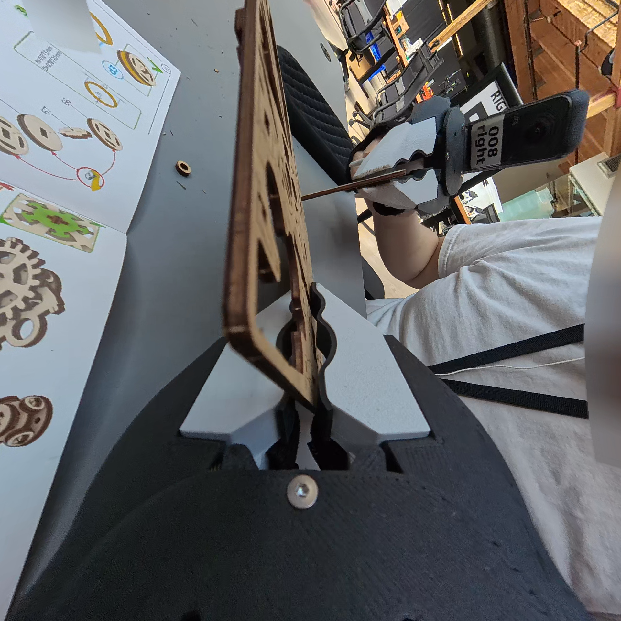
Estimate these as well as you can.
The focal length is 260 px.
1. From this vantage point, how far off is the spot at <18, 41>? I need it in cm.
Depth: 12 cm.
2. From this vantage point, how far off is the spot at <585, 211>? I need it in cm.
Depth: 461 cm.
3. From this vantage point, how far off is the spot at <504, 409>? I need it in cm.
Depth: 25 cm.
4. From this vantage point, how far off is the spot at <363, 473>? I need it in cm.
Depth: 5 cm.
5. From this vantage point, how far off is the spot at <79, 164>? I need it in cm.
Depth: 12 cm.
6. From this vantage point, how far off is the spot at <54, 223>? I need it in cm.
Depth: 10 cm.
